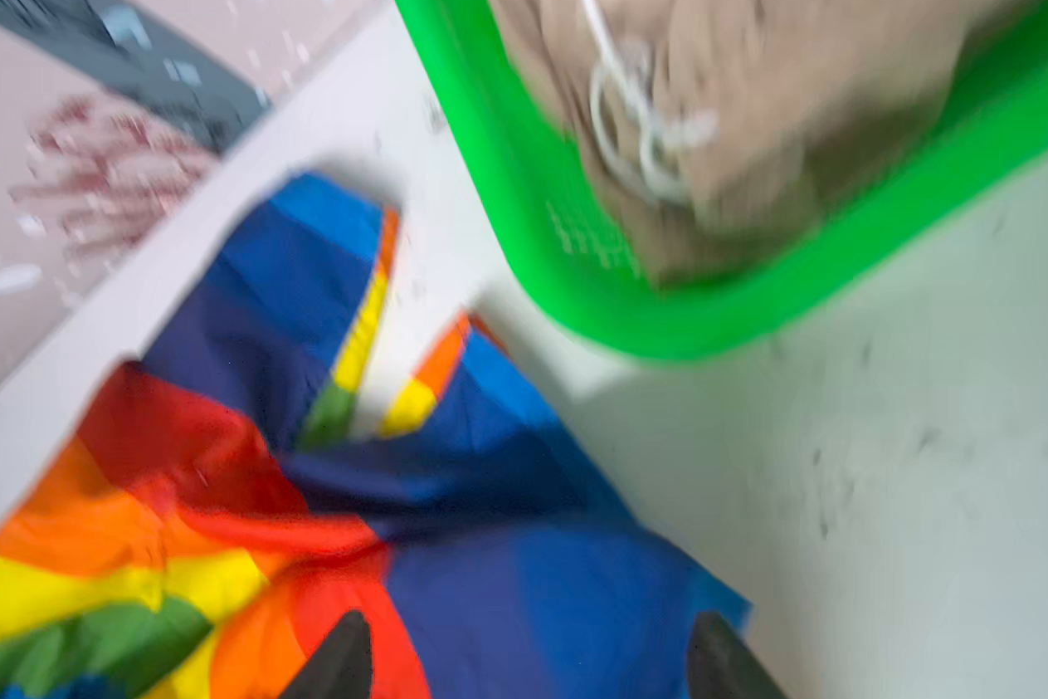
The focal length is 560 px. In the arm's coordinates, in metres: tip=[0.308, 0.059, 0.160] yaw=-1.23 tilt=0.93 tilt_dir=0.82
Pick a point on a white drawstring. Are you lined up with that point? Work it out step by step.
White drawstring: pixel (653, 183)
Going straight down, the gripper lands at: (733, 568)
Gap right in the picture: about -0.005 m
Gap up in the picture: about 0.141 m
Picture right, in the arm's axes = (cos(yaw), sin(yaw)) = (cos(-1.23), sin(-1.23)) = (0.334, -0.942)
Picture up, in the arm's axes = (-sin(yaw), cos(yaw)) = (0.942, 0.334)
Move = gap right * picture right + gap up * picture up = -0.005 * (0.334, -0.942) + 0.141 * (0.942, 0.334) = (0.131, 0.052) m
New position = tip + move = (0.308, 0.059) + (0.131, 0.052) = (0.439, 0.111) m
Distance to move = sqrt(0.131^2 + 0.052^2) = 0.141 m
Lined up (within 0.02 m)? 0.141 >= 0.02, so no
